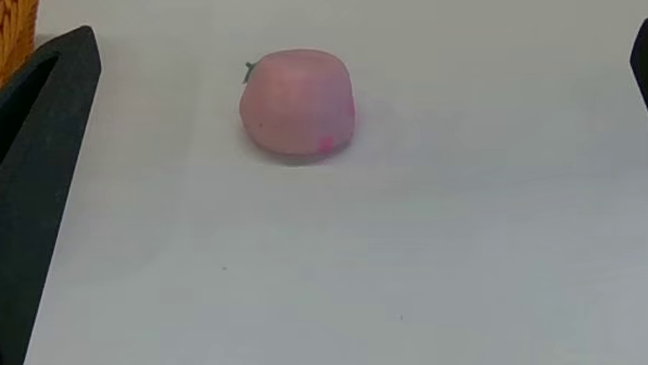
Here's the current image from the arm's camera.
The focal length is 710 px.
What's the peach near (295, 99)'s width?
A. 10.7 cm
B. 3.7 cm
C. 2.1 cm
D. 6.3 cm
D. 6.3 cm
